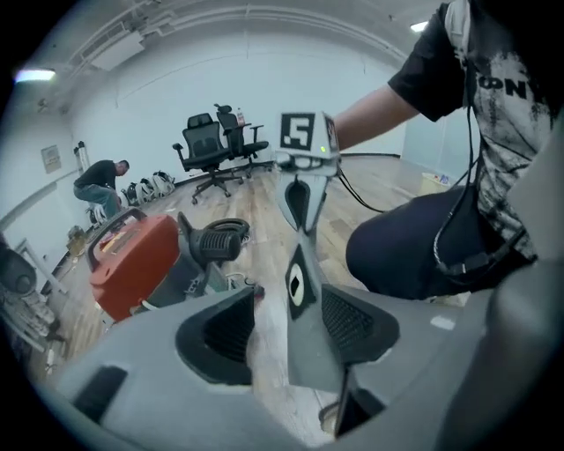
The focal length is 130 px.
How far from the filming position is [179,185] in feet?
7.16

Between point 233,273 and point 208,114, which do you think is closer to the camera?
point 233,273

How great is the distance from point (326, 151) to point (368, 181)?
1713mm

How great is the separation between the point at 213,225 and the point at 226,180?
3.353ft

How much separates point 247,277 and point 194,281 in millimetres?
398

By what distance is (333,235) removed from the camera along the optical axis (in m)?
0.76

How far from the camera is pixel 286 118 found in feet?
0.55

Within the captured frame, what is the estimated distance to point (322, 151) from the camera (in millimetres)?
164

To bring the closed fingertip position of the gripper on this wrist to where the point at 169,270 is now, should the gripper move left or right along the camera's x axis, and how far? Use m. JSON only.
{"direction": "left", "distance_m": 0.196}

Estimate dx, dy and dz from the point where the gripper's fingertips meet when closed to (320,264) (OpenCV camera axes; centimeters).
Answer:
(15.7, 13.9, 49.3)

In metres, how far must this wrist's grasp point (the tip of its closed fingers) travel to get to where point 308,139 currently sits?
0.18

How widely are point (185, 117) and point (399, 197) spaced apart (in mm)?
3363

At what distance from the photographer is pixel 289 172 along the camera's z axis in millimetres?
228

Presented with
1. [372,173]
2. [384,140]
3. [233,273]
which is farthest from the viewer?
[384,140]

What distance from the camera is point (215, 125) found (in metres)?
1.54

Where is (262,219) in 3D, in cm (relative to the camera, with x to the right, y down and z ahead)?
(-16.7, -3.2, 95.2)

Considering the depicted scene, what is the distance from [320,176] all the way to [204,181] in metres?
2.56

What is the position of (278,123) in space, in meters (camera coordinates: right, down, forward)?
(-0.011, -0.156, 0.177)

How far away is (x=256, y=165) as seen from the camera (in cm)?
221.3

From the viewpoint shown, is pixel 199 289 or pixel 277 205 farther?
pixel 277 205

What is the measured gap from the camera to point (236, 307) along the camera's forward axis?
65mm

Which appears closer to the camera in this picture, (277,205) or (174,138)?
(277,205)

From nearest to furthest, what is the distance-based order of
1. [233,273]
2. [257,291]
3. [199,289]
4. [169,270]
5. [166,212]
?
[169,270]
[199,289]
[257,291]
[233,273]
[166,212]

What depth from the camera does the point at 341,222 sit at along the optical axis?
0.85 meters

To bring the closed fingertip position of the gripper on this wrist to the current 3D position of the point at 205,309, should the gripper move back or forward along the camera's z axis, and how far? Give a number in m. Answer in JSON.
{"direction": "back", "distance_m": 0.060}

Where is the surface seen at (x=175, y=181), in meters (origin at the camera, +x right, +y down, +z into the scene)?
(-2.169, -0.840, 2.138)

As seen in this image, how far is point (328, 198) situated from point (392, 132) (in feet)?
12.57
